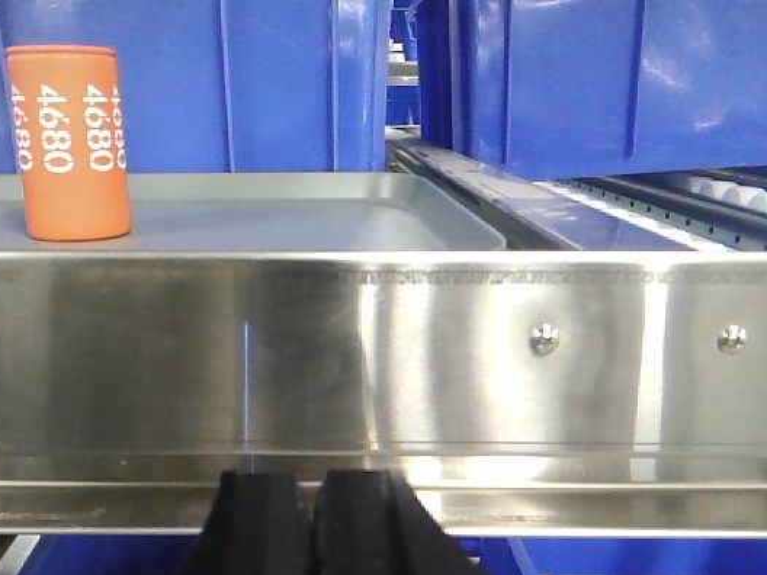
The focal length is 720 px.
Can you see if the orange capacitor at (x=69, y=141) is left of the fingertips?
yes
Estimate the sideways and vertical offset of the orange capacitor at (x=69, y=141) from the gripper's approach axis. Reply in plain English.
The alignment correction needed for the orange capacitor at (x=69, y=141) in the gripper's frame is 9.5 centimeters to the left and 3.4 centimeters up.
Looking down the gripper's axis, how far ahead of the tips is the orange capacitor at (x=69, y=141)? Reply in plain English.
The forward offset of the orange capacitor at (x=69, y=141) from the gripper's fingertips along the gripper's axis is 20.7 centimeters.
